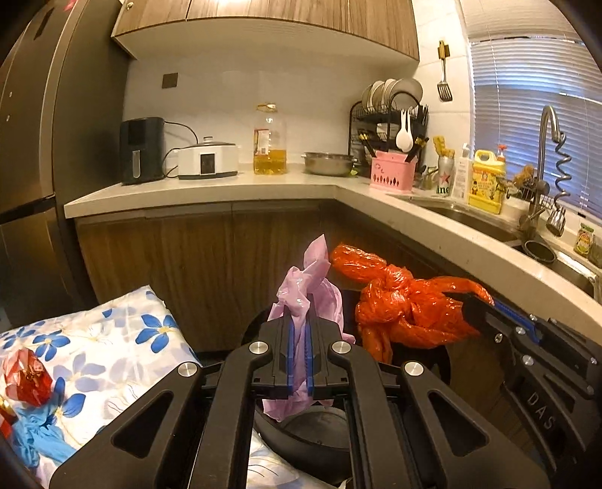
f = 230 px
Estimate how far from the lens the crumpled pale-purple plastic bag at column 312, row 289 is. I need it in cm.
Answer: 11.6 cm
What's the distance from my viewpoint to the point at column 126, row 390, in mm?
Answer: 187 mm
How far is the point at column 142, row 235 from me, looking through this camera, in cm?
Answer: 63.9 cm
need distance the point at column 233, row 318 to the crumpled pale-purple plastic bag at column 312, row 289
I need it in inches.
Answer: 32.7 in
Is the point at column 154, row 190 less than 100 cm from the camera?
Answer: yes
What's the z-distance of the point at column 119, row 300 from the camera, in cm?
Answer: 37.8 cm
